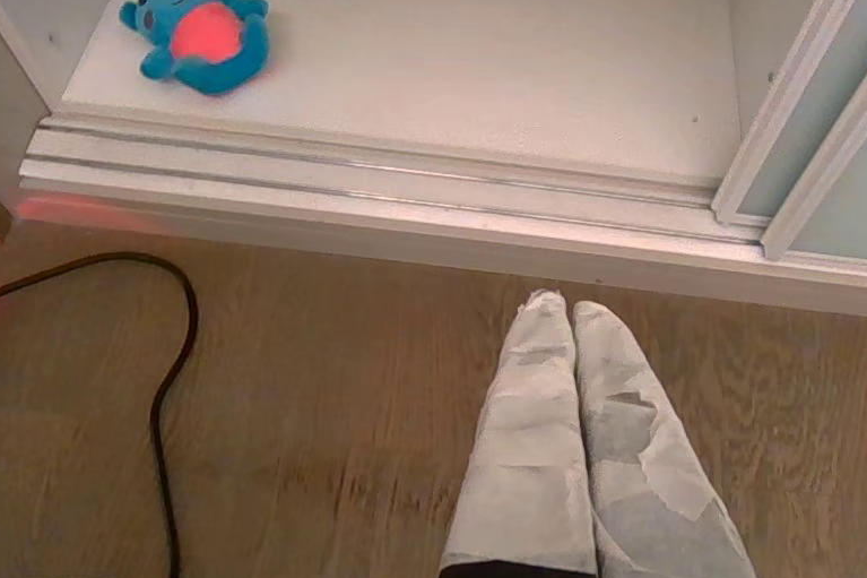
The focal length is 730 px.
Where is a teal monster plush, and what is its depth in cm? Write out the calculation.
Location: (200, 24)
Edges: (142, 33), (265, 17)
Size in pixels = sqrt((265 - 142)**2 + (33 - 17)**2) = 124 px
True size ~ 13.9 cm
Depth = focal length * true size / size in pixels = 730 * 13.9 / 124 = 81.8 cm
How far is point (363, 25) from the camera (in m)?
0.866
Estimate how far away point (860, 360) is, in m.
0.818
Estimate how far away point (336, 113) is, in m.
0.809
